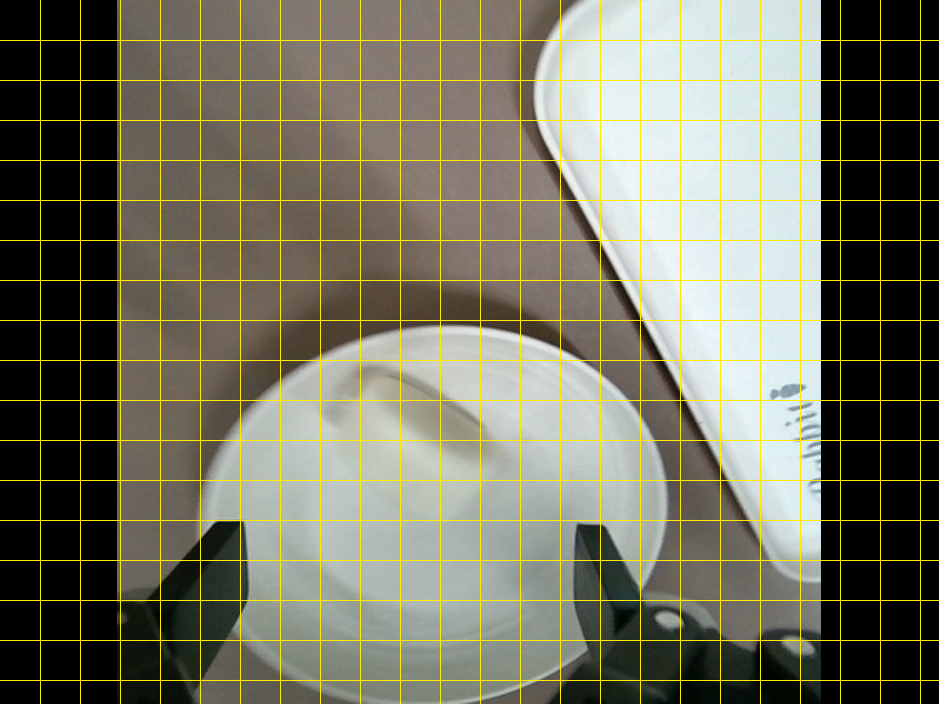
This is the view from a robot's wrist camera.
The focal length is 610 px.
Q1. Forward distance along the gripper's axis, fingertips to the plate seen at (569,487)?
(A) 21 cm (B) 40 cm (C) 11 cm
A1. (C)

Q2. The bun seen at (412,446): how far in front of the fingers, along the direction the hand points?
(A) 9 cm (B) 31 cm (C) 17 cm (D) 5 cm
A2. (A)

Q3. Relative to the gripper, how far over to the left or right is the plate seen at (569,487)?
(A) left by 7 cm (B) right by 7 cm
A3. (B)

